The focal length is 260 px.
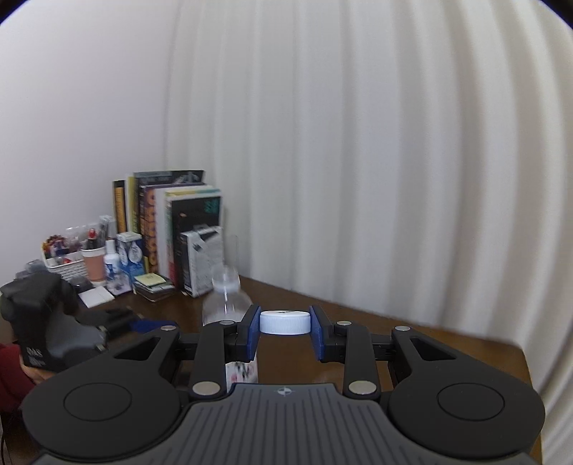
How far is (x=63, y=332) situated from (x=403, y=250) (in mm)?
595

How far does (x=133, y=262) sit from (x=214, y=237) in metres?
0.227

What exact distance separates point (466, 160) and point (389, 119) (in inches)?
7.12

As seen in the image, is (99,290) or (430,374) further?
(99,290)

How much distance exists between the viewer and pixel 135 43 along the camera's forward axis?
66.1cm

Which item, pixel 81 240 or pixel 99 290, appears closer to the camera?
pixel 99 290

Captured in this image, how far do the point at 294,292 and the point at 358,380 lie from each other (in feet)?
1.962

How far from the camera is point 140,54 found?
0.696 metres

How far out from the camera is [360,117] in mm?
506

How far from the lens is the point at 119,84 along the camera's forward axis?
2.215 ft

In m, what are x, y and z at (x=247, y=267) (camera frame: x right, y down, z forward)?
(-0.106, 0.059, 0.743)

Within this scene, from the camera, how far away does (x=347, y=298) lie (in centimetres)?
61.5

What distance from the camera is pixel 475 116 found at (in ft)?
1.211

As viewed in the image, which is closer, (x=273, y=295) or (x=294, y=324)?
(x=294, y=324)

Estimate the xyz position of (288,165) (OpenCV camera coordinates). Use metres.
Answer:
(0.008, -0.199, 0.633)

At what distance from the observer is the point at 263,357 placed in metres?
0.402

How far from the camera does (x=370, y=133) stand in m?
0.506
